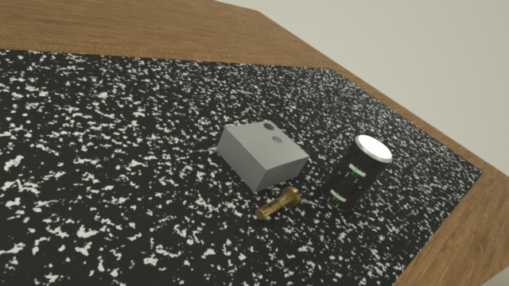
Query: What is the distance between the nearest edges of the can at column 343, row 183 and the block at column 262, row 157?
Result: 0.047m
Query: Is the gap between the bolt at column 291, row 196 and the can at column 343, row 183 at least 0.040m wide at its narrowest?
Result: yes
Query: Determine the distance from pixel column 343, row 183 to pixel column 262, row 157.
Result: 0.142m
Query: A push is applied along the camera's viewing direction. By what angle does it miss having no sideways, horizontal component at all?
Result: 59°
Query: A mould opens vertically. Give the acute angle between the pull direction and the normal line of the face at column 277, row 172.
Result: 90°
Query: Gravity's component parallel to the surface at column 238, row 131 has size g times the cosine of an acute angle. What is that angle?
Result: 90°
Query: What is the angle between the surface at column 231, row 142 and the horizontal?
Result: 90°
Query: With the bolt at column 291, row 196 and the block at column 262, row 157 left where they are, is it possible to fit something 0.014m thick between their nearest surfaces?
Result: yes
